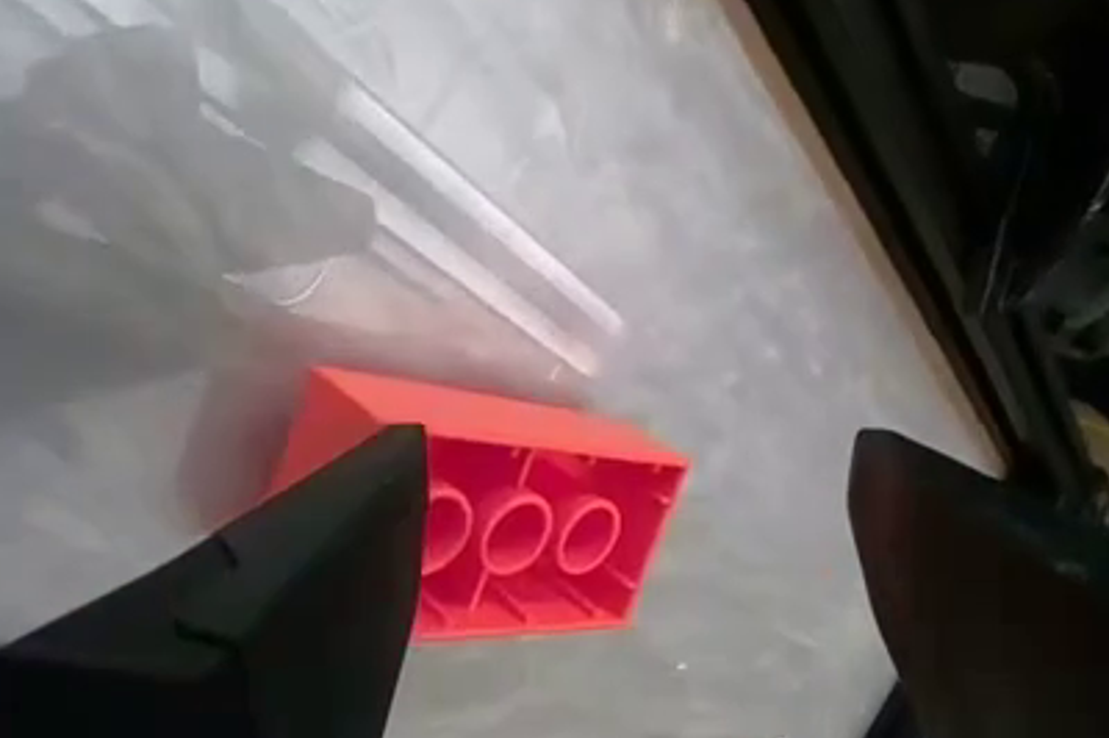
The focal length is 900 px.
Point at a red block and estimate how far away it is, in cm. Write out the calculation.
Pixel: (558, 481)
Edges: (448, 639), (491, 399)
Span in pixels = √((491 - 448)² + (639 - 399)²) = 244 px
Physical span ≈ 3.6 cm
Distance from the camera = focal length · physical span / span in pixels = 900 · 3.6 / 244 = 13.3 cm
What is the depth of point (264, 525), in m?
0.078
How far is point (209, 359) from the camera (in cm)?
11.9
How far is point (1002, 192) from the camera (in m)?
0.214
